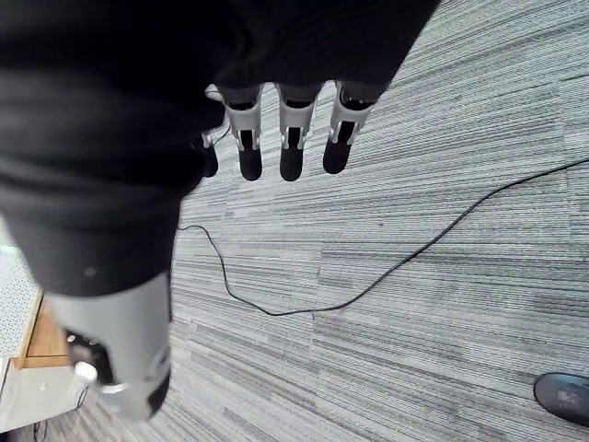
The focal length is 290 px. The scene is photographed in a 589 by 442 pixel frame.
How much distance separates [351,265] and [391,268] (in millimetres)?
92

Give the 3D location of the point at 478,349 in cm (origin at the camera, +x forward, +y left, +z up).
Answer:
(47.0, -30.9, -18.2)

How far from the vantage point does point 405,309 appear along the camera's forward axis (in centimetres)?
55.3

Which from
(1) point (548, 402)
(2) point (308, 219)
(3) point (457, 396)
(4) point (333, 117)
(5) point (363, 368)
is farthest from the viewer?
(2) point (308, 219)

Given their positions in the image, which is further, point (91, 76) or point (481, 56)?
point (481, 56)

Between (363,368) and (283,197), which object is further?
(283,197)

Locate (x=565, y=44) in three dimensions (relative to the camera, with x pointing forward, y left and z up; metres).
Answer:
(0.467, -0.459, 0.320)

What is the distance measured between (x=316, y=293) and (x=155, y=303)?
2.129 ft

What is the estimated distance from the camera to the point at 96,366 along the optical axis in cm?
6.5

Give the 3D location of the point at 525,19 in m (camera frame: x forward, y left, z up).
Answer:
(0.510, -0.426, 0.392)

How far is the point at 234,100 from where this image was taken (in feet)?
0.439

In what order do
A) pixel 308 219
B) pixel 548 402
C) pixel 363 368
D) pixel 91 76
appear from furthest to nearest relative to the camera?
pixel 308 219 → pixel 363 368 → pixel 548 402 → pixel 91 76

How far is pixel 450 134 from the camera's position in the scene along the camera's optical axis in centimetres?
55.8

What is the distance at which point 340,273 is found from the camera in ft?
2.176

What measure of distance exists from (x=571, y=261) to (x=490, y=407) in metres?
0.251

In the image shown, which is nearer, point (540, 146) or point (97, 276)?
point (97, 276)

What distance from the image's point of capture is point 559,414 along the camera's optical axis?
389 millimetres

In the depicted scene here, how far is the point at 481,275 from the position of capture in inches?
19.09

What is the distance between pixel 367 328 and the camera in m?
0.597

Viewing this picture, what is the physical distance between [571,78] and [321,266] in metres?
0.554

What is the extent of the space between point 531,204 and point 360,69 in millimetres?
531

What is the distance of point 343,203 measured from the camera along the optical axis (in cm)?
69.5

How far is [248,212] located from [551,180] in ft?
2.377
